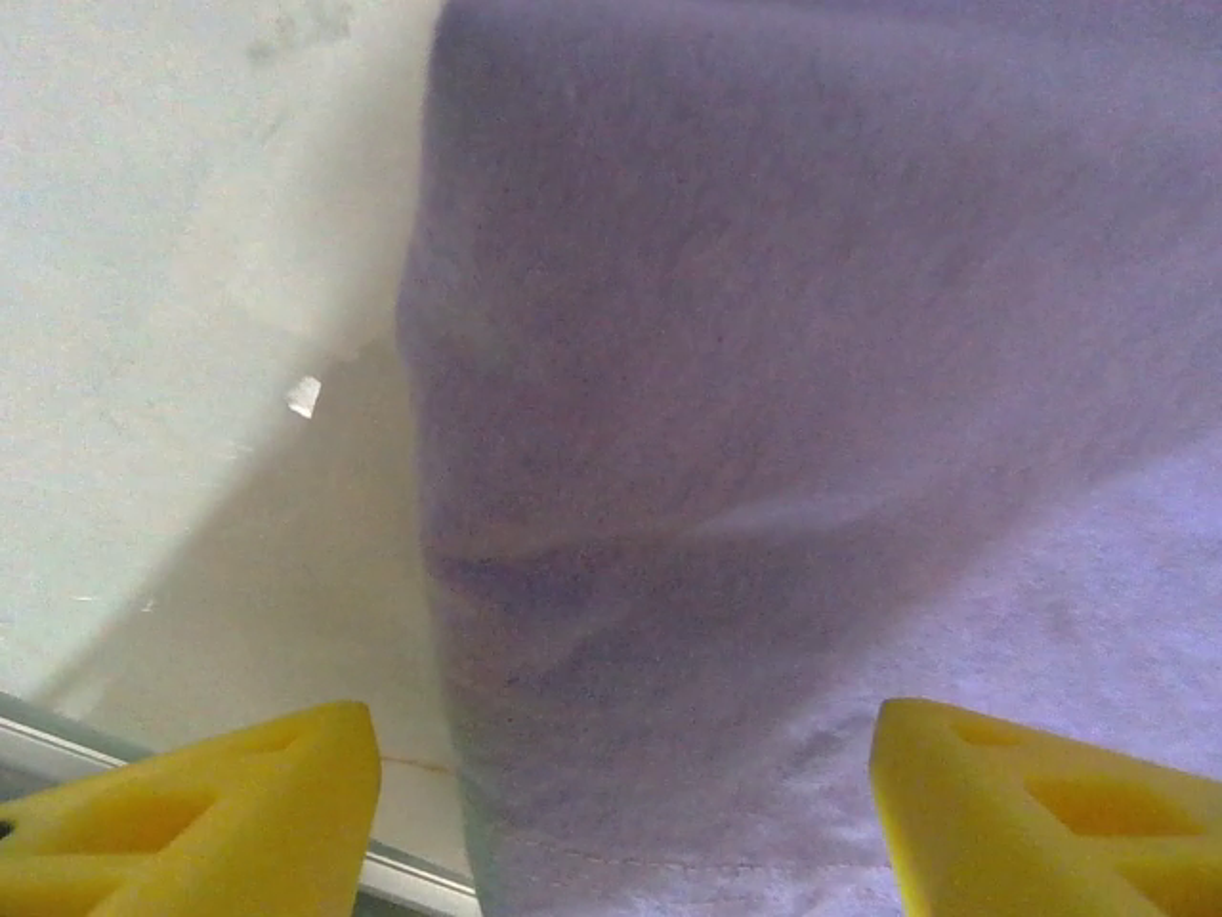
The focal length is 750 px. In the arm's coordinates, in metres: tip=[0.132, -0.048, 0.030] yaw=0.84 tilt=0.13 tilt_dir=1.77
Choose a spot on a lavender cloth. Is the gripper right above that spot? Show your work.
Lavender cloth: at (812, 310)
Where the gripper would land: (614, 651)
Error right in the image ~ 0.025 m
Error up in the image ~ 0.050 m
Image right, in the arm's axes = (cos(yaw), sin(yaw)) = (cos(0.84), sin(0.84)) = (0.667, 0.745)
Image up, in the arm's axes = (-sin(yaw), cos(yaw)) = (-0.745, 0.667)
Move = error right * image right + error up * image up = 0.025 * (0.667, 0.745) + 0.050 * (-0.745, 0.667) = (-0.021, 0.052) m
Goal = tip + move = (0.132, -0.048) + (-0.021, 0.052) = (0.111, 0.004) m
Distance to move = sqrt((-0.021)**2 + 0.052**2) = 0.056 m
Lined up (within 0.02 m)? 0.056 >= 0.02, so no
